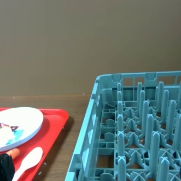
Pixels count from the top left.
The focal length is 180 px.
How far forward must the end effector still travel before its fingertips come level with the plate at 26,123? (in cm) 33
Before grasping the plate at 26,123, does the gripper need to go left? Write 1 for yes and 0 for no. 1
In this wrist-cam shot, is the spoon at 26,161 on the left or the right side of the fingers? left
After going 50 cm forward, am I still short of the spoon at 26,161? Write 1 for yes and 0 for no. 0
